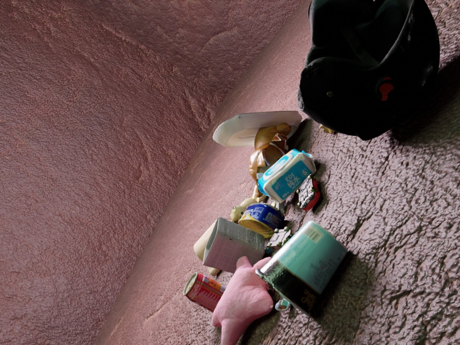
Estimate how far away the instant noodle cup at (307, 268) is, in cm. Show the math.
Endpoints: (333, 235), (279, 294)
Actual size ≈ 12.5 cm
Size in the image = √((333 − 279)² + (294 − 235)²) = 80 px
Focal length ≈ 520 px
Distance from the camera = focal length × actual size / size in the image = 520 × 12.5 / 80 = 81.2 cm
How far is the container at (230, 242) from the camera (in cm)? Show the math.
Endpoints: (209, 236), (263, 258)
Actual size ≈ 12.6 cm
Size in the image = √((263 − 209)² + (258 − 236)²) = 58 px
Distance from the camera = focal length × actual size / size in the image = 520 × 12.6 / 58 = 113.0 cm
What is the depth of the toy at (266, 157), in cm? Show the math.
Endpoints: (277, 124), (259, 201)
Actual size ≈ 20.5 cm
Size in the image = √((277 − 259)² + (201 − 124)²) = 79 px
Distance from the camera = focal length × actual size / size in the image = 520 × 20.5 / 79 = 134.9 cm
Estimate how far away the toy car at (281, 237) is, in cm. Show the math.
Endpoints: (288, 227), (269, 248)
Actual size ≈ 5.8 cm
Size in the image = √((288 − 269)² + (248 − 227)²) = 28 px
Distance from the camera = focal length × actual size / size in the image = 520 × 5.8 / 28 = 107.7 cm
